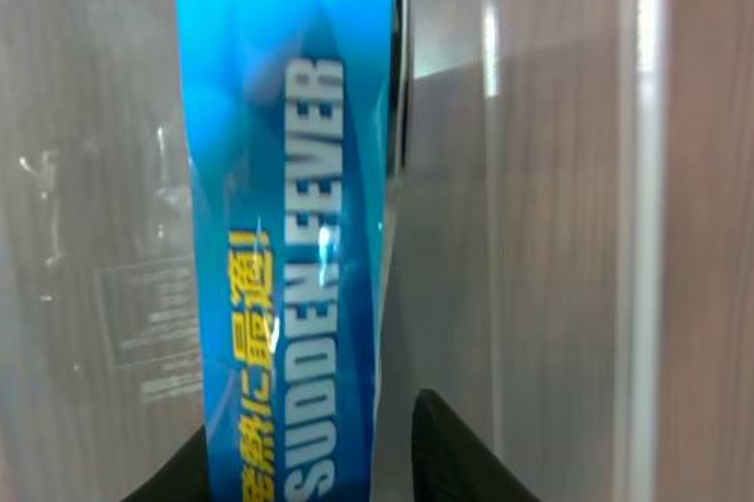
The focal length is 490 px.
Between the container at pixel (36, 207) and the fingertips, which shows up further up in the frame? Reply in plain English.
The container at pixel (36, 207) is further up in the frame.
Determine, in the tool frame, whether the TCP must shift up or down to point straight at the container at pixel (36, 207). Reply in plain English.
In the end effector's frame, the vertical direction toward the container at pixel (36, 207) is up.
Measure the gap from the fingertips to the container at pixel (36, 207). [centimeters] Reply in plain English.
The Euclidean distance from the gripper fingertips to the container at pixel (36, 207) is 9.8 cm.
